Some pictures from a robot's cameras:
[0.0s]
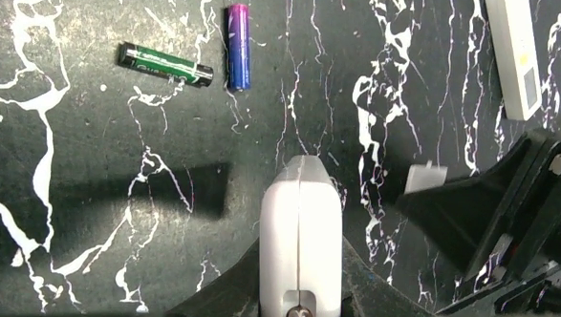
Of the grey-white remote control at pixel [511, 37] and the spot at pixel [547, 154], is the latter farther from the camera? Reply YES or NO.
NO
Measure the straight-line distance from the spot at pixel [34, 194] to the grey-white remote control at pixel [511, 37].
approximately 14.5 inches
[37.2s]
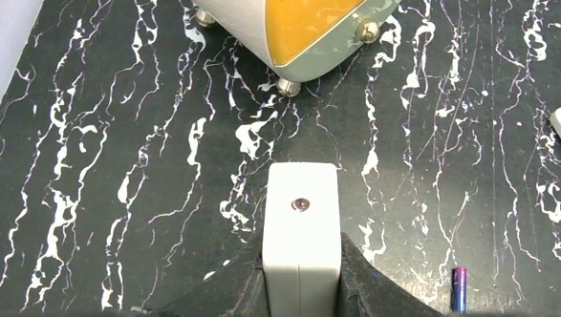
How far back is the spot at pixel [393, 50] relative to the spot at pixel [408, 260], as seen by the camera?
approximately 3.6 inches
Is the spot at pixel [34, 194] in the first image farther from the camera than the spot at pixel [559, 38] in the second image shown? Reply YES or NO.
NO
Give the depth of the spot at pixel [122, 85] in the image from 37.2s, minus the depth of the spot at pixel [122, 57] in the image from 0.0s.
10.2 inches
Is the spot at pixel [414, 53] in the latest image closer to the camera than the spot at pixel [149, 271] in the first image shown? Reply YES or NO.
NO
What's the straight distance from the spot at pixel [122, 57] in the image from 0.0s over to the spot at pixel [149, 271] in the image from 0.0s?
approximately 4.2 inches
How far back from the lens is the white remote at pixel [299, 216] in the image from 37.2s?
approximately 4.3 inches
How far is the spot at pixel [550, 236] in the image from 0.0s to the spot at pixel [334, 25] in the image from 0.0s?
approximately 7.0 inches
